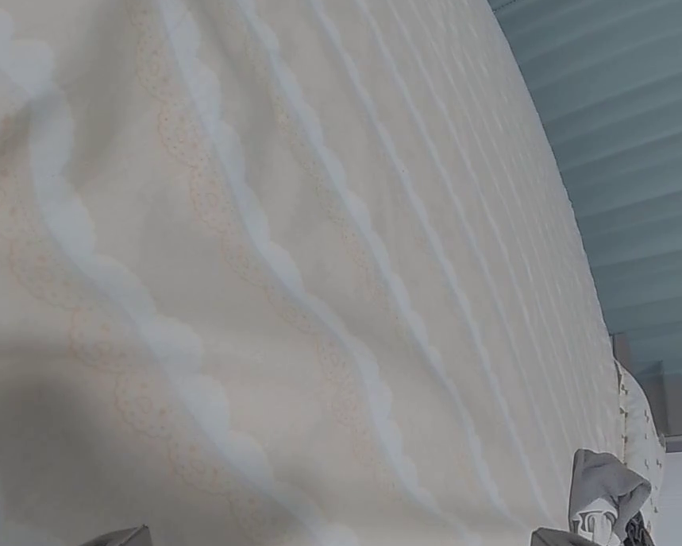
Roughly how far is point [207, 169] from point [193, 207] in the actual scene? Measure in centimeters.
1.9 centimeters.
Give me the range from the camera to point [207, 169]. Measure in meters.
0.164 meters.
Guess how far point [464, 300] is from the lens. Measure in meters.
0.333 meters.
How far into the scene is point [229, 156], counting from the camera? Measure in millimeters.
175 millimeters.
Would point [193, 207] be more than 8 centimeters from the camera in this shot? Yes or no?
Yes.
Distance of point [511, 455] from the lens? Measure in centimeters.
34.8 centimeters.
